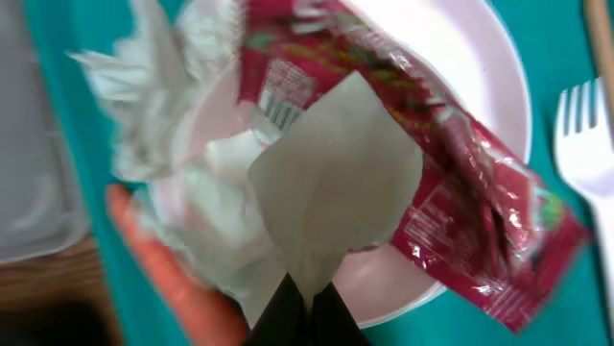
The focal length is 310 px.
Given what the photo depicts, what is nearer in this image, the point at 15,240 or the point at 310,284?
the point at 310,284

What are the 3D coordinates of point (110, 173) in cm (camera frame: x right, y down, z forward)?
(-11.9, 0.0, 18.7)

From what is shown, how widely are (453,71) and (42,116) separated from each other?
9.36 inches

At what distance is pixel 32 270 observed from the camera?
0.679ft

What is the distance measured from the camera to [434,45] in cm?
14.9

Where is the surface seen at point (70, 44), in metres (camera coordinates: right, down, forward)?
(-0.140, -0.076, 0.182)

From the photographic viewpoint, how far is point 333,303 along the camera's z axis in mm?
71

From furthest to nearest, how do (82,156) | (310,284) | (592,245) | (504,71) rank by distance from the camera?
(82,156) → (592,245) → (504,71) → (310,284)

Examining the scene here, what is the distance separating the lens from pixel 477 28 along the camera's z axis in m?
0.137

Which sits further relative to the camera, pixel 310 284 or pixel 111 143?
pixel 111 143

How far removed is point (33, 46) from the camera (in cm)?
18.8

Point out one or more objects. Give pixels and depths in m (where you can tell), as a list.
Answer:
- red wrapper [451, 183]
- orange carrot [177, 292]: 0.167 m
- pink plate [470, 67]: 0.144 m
- white fork [587, 144]: 0.150 m

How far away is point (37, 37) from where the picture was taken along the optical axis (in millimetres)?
173

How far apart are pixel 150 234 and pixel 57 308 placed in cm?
10.3

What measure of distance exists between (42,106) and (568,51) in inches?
11.57

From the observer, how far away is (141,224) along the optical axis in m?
0.174

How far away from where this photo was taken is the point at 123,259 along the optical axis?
18.6 centimetres

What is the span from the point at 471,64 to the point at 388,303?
0.391 feet
